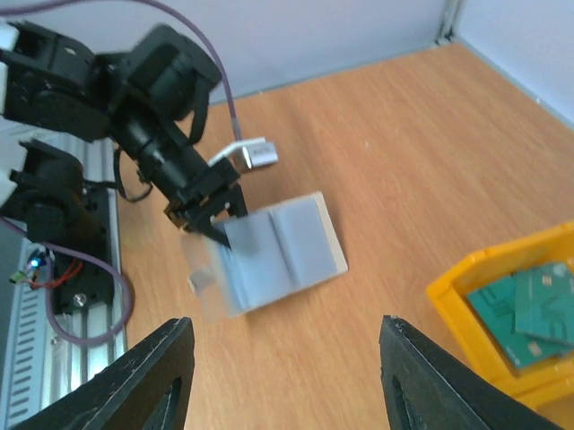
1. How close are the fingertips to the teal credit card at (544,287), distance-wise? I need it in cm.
40.5 centimeters
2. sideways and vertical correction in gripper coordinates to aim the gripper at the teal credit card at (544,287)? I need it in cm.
right: 28.1 centimeters; down: 16.7 centimeters
